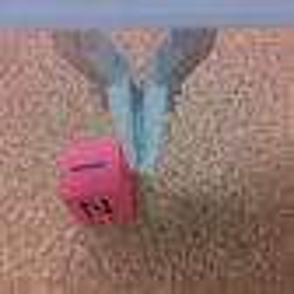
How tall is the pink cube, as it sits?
3.6 centimeters
